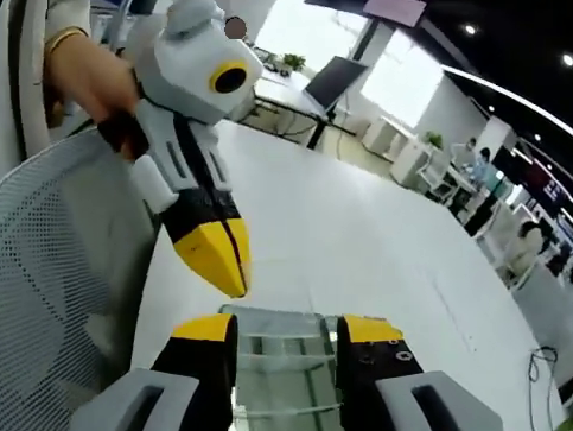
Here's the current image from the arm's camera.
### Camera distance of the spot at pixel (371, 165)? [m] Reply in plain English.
Looks like 3.814m.

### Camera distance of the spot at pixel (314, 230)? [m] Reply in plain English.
Looks like 0.468m.

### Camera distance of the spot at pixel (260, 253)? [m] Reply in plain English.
Looks like 0.364m.

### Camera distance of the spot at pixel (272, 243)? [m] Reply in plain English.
Looks like 0.393m.

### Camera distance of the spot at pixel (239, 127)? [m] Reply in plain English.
Looks like 0.708m.

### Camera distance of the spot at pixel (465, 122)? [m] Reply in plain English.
Looks like 4.626m.

